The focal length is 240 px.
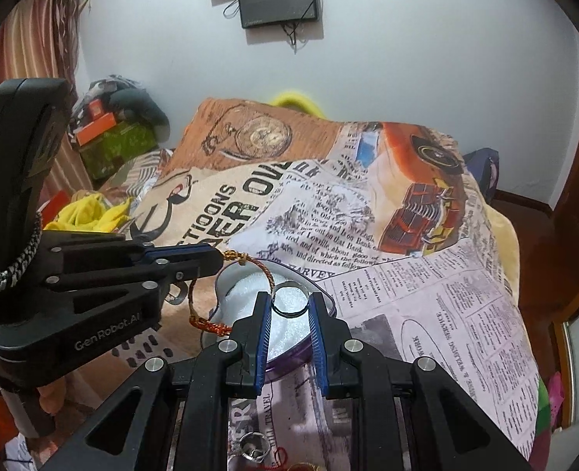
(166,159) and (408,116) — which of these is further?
(408,116)

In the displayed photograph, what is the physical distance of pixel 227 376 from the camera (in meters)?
0.063

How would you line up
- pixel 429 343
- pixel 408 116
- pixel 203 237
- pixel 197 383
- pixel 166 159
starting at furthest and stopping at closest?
pixel 408 116, pixel 166 159, pixel 203 237, pixel 429 343, pixel 197 383

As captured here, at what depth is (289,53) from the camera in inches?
39.47

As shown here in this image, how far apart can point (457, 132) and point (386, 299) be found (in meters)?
1.399

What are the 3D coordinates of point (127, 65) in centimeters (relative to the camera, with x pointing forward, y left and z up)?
(109.5, 115.9, 124.6)

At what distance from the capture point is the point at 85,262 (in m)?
0.102

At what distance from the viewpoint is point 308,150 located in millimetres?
484

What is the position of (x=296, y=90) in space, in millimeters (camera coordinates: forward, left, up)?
(1149, -43, 801)

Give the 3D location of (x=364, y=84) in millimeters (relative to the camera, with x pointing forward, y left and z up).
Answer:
(1038, -397, 800)

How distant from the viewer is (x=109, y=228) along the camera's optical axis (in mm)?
428

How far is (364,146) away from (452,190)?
262 mm

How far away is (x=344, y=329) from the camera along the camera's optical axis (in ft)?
0.280

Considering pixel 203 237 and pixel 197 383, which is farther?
pixel 203 237

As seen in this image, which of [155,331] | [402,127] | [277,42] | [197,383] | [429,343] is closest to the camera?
[197,383]

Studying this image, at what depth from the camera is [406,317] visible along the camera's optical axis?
0.174 metres

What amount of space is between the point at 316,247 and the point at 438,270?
0.436 ft

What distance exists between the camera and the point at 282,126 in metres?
0.525

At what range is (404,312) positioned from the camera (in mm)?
178

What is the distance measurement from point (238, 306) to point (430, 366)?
0.150m

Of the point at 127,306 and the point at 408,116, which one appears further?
the point at 408,116

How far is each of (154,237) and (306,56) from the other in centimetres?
122.7

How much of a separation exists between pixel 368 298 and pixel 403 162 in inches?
15.04
